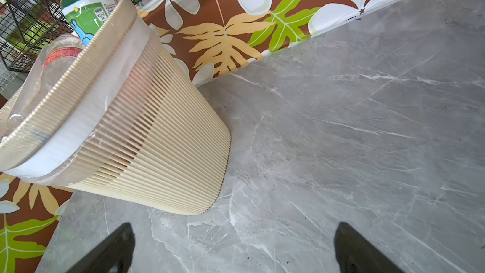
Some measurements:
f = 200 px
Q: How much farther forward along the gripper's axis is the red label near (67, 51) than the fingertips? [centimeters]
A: The red label near (67, 51): 18.3 cm.
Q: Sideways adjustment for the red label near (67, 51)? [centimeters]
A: Just about 19.8 cm left.
